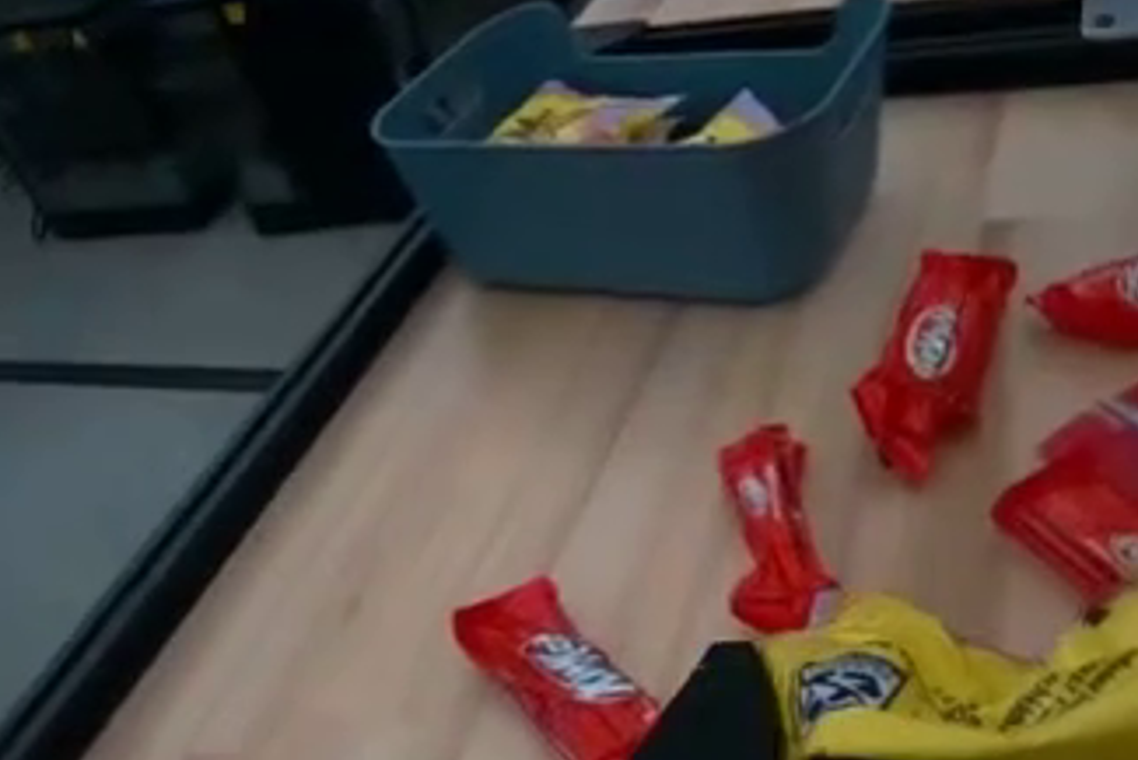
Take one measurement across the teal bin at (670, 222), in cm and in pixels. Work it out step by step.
Physical span ≈ 19.9 cm
Edges: (395, 166), (878, 141)
Apparent span = sqrt((878 - 395)^2 + (166 - 141)^2) = 484 px
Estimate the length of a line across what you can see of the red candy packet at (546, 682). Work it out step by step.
Physical span ≈ 2.6 cm
Edges: (522, 705), (589, 644)
Apparent span = sqrt((589 - 522)^2 + (705 - 644)^2) = 91 px
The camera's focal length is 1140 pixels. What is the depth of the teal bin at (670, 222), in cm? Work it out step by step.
Depth = focal length * physical span / apparent span = 1140 * 19.9 / 484 = 46.9 cm
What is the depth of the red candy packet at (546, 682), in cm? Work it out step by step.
Depth = focal length * physical span / apparent span = 1140 * 2.6 / 91 = 32.6 cm
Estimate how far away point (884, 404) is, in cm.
36.7
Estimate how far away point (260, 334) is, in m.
2.23
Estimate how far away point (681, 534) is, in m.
0.38
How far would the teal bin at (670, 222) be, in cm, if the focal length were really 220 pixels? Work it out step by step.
Depth = focal length * physical span / apparent span = 220 * 19.9 / 484 = 9.0 cm
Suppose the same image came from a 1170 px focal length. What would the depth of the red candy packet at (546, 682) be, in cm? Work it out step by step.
Depth = focal length * physical span / apparent span = 1170 * 2.6 / 91 = 33.4 cm
